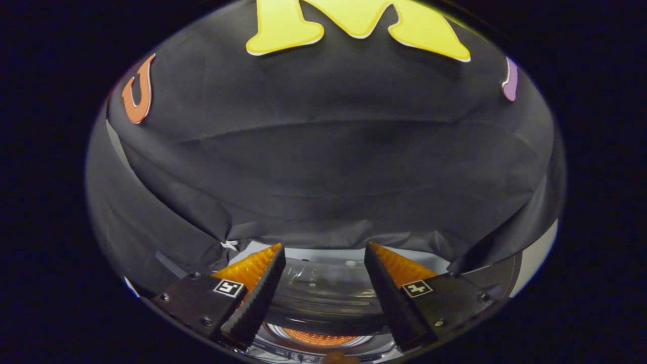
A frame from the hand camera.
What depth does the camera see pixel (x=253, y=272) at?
Approx. 94 millimetres

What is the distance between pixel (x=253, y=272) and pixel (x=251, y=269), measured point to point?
Approx. 6 millimetres

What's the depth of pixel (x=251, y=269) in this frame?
Approx. 98 millimetres

